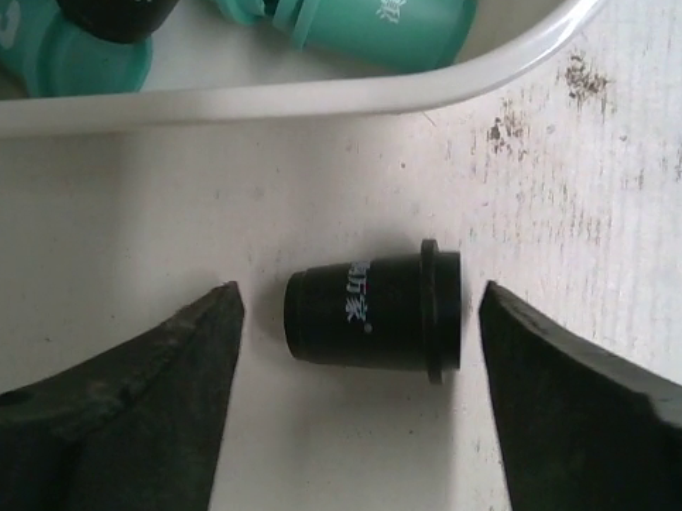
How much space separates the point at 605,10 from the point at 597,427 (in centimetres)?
12.0

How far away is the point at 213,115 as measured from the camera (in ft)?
0.313

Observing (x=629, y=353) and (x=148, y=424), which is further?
(x=629, y=353)

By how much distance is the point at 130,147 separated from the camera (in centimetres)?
15.7

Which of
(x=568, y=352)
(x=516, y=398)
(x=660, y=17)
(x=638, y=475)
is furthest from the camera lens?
(x=660, y=17)

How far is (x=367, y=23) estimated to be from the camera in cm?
12.6

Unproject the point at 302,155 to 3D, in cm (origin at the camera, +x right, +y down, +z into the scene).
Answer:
(-1.1, -2.8, 15.5)

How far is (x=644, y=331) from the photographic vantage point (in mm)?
155

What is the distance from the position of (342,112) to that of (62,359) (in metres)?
0.120

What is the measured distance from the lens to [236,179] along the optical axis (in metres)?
0.156

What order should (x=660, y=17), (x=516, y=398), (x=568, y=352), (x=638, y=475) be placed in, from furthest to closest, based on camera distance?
(x=660, y=17) > (x=516, y=398) > (x=568, y=352) > (x=638, y=475)

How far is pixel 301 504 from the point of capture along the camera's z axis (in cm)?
16.3

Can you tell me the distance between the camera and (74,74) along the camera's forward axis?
0.132 meters

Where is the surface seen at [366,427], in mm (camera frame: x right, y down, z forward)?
(7, 49, 160)

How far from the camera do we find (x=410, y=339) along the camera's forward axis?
13.0 centimetres

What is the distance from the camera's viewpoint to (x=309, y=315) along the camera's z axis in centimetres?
13.8

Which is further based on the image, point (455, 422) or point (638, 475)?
point (455, 422)

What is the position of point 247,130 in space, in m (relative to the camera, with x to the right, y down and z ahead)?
(-0.026, -0.035, 0.155)

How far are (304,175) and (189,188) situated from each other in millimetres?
33

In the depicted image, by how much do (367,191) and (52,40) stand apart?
0.087m

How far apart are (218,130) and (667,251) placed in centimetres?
13.0

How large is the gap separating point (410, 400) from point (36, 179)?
0.126m

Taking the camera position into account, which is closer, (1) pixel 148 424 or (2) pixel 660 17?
(1) pixel 148 424
